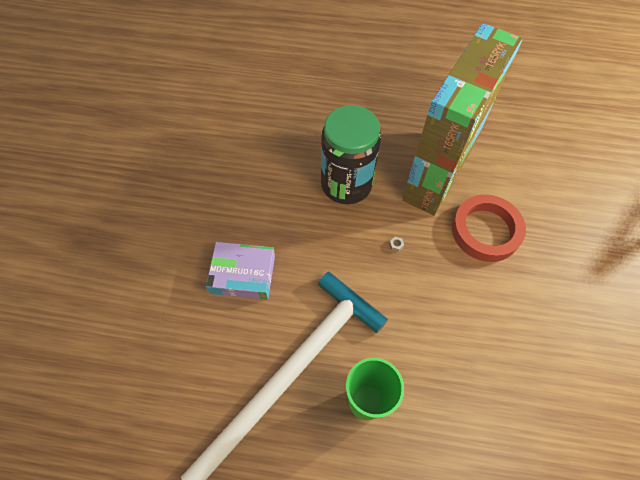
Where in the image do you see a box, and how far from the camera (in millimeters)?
(241,270), 699 millimeters

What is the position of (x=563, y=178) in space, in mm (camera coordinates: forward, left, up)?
(812, -410, 104)

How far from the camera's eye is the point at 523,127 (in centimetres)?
86.2

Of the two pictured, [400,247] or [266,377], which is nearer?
[266,377]

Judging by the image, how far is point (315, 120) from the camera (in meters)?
0.87

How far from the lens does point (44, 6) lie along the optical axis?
100.3cm

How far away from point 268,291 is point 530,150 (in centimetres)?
51.6

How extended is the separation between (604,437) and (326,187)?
51.4 cm

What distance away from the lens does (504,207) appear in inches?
29.79

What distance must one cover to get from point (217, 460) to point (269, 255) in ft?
0.92

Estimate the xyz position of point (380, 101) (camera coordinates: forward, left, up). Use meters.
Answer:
(0.888, -0.112, 0.255)

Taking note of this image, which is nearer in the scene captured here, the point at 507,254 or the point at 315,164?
the point at 507,254

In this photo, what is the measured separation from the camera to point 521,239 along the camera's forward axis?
0.73 metres

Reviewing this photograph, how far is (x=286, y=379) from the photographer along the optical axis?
2.078 ft

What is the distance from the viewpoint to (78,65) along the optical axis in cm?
92.6

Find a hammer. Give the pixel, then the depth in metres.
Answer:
(288, 372), 0.636 metres

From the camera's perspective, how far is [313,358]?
65.7 cm

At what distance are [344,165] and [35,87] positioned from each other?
630mm

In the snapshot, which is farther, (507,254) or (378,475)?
(507,254)
